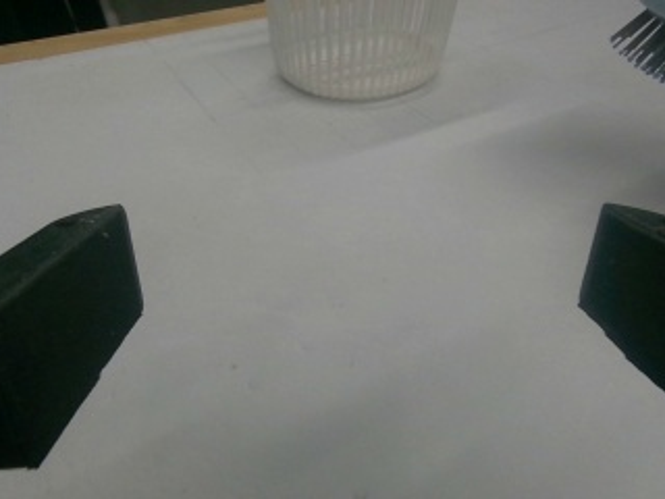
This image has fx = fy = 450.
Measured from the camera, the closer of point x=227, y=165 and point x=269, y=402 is point x=269, y=402.
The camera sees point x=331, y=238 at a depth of 21.5 centimetres.
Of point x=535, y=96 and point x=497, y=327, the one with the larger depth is point x=535, y=96.
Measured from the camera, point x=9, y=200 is 22.9 centimetres away.
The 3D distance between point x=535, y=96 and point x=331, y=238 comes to 21.0 centimetres.
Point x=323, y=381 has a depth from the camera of 16.2 centimetres.
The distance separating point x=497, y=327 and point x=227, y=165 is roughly 16.5 centimetres.
